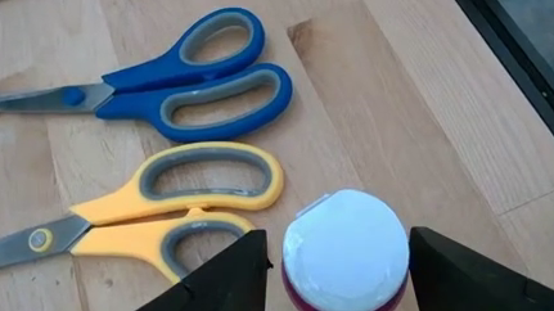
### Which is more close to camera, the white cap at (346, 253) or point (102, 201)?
The white cap at (346, 253).

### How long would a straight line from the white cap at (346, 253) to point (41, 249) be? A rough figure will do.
Around 7 in.

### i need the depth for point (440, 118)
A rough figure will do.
Around 8 in.

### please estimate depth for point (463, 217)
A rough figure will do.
Around 7 in.

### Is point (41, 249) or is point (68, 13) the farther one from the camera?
Point (68, 13).

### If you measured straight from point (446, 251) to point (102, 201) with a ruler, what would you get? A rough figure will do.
Around 6 in.

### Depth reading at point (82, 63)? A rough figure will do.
Around 10 in.

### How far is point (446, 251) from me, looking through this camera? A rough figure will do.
Around 3 in.

